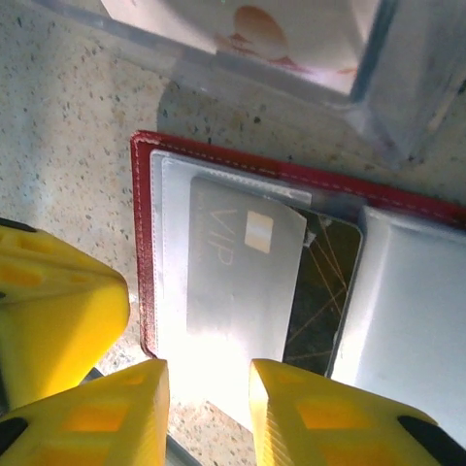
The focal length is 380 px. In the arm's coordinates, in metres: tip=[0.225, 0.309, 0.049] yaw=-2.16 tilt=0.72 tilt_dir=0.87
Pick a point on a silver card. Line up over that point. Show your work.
Silver card: at (236, 282)
Where the gripper would land: (274, 322)
Offset right in the image ≈ -0.015 m
Offset up in the image ≈ 0.009 m
Image right, in the arm's axes = (cos(yaw), sin(yaw)) = (cos(-2.16), sin(-2.16)) = (-0.556, -0.831)
Image up, in the arm's axes = (-sin(yaw), cos(yaw)) = (0.831, -0.556)
Move = offset right × image right + offset up × image up = -0.015 × (-0.556, -0.831) + 0.009 × (0.831, -0.556) = (0.016, 0.007) m
Target = tip + move = (0.225, 0.309) + (0.016, 0.007) = (0.241, 0.316) m
Distance to move = √(0.016² + 0.007²) = 0.017 m
Already lined up (within 0.02 m)? 0.017 < 0.02, so yes
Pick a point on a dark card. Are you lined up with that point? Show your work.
Dark card: at (323, 292)
Where the gripper would land: (274, 322)
Offset right in the image ≈ 0.014 m
Offset up in the image ≈ 0.017 m
Image right, in the arm's axes = (cos(yaw), sin(yaw)) = (cos(-2.16), sin(-2.16)) = (-0.556, -0.831)
Image up, in the arm's axes = (-sin(yaw), cos(yaw)) = (0.831, -0.556)
Move = offset right × image right + offset up × image up = 0.014 × (-0.556, -0.831) + 0.017 × (0.831, -0.556) = (0.006, -0.021) m
Target = tip + move = (0.225, 0.309) + (0.006, -0.021) = (0.231, 0.288) m
Distance to move = √(0.006² + (-0.021)²) = 0.022 m
Lined up (within 0.02 m)? 0.022 ≥ 0.02, so no
